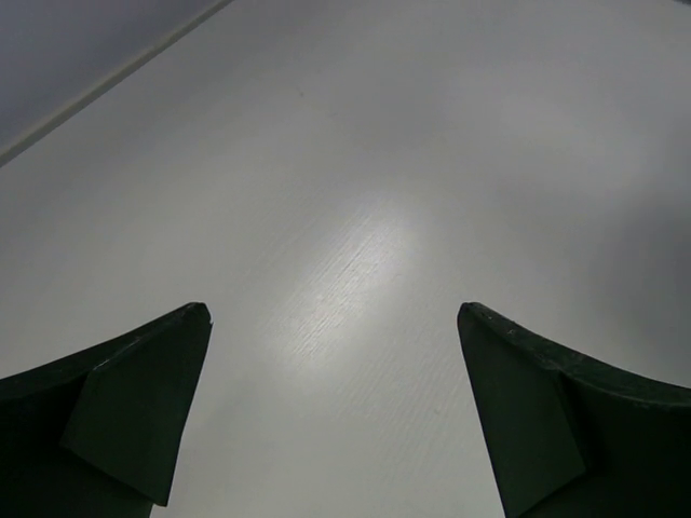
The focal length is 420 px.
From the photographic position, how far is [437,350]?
0.364 meters

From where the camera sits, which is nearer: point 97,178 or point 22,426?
point 22,426

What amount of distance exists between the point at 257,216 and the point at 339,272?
0.339ft

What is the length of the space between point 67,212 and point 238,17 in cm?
34.1

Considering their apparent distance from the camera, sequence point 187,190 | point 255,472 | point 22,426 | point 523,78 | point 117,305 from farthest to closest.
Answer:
1. point 523,78
2. point 187,190
3. point 117,305
4. point 255,472
5. point 22,426

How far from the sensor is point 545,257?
40.4 centimetres

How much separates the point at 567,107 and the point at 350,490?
1.546 feet

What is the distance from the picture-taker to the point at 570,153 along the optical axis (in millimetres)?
461

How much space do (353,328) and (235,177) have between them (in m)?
0.206

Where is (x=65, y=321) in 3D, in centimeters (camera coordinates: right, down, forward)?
(-25.4, 5.0, 37.4)

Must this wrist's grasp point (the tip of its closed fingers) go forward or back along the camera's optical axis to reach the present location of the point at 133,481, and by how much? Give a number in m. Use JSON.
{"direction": "back", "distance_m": 0.051}

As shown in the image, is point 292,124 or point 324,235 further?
point 292,124

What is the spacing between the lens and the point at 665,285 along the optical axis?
1.281 ft

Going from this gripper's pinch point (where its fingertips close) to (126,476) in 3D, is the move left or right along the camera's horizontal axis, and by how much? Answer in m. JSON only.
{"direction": "left", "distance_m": 0.045}

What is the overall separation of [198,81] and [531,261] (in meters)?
0.434

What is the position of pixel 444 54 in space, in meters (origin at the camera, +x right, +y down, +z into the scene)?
(0.121, -0.267, 0.532)

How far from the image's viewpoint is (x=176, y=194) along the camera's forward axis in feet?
1.429

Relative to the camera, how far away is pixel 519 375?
0.325 ft

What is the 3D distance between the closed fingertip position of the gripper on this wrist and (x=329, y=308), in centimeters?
23.2

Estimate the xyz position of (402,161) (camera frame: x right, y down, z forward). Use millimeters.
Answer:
(58, -112, 455)

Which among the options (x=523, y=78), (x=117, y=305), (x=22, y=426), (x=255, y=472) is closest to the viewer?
(x=22, y=426)

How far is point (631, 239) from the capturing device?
1.353 feet

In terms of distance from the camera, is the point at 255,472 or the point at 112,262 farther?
the point at 112,262

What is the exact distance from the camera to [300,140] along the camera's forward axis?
46.7cm

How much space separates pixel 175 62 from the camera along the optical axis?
52.6 cm

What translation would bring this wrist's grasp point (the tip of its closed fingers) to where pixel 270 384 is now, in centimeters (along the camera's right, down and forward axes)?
(-5.9, 8.3, 20.1)

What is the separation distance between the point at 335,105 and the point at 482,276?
0.858 feet
